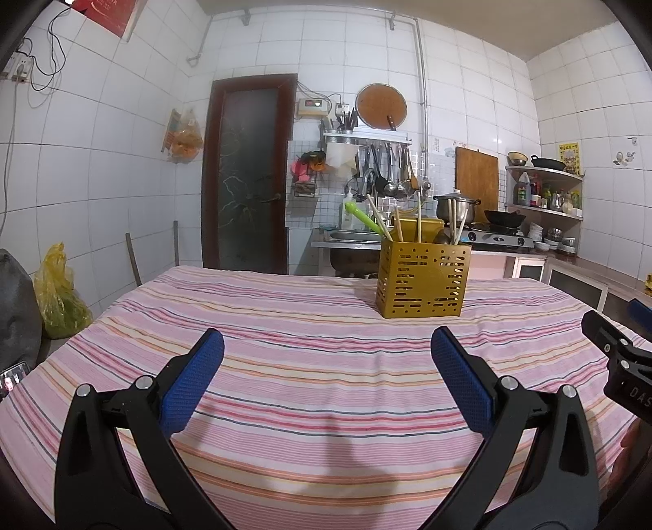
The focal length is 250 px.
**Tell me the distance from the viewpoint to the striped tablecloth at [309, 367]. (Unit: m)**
0.266 m

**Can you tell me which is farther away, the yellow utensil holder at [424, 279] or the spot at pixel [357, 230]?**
the spot at pixel [357, 230]

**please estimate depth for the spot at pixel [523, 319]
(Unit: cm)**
35.8 cm

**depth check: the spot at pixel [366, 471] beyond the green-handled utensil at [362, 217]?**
no

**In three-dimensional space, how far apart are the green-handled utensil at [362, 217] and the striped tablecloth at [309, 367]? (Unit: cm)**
24.7 cm

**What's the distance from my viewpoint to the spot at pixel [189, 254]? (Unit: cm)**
172.0 cm

